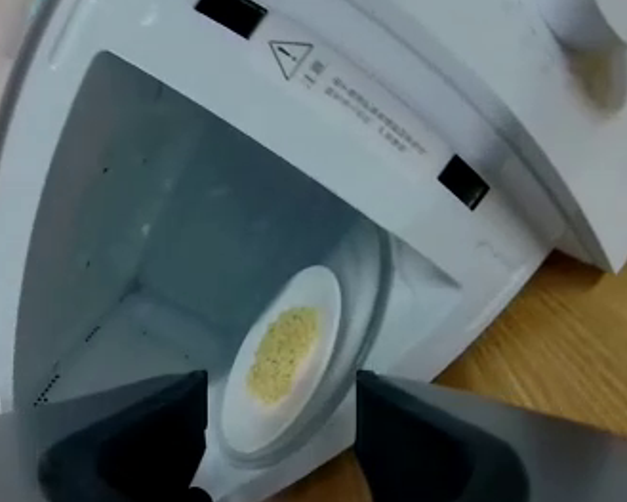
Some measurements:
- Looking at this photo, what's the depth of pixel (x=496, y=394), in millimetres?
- about 124 millimetres
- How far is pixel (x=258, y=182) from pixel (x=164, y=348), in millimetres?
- about 251 millimetres
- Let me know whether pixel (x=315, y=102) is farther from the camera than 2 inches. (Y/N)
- Y
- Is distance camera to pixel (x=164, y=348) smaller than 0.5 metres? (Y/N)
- Y
